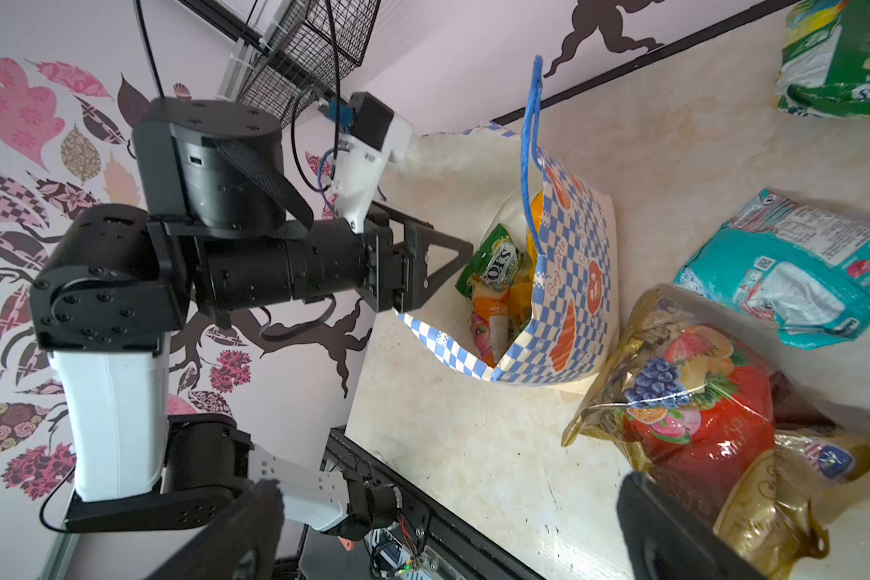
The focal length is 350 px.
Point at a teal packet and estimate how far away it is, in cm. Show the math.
Pixel: (793, 264)
Edge pixels: (792, 345), (830, 212)
Span in pixels = sqrt((830 - 792)^2 + (345 - 212)^2) = 138 px
Actual span ≈ 13.0 cm
Depth = focal length * actual span / span in pixels = 350 * 13.0 / 138 = 33.0 cm
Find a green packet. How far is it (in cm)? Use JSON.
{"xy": [492, 268], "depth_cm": 59.2}
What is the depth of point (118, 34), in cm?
58.5
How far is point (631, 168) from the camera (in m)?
0.518
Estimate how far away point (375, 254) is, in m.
0.272
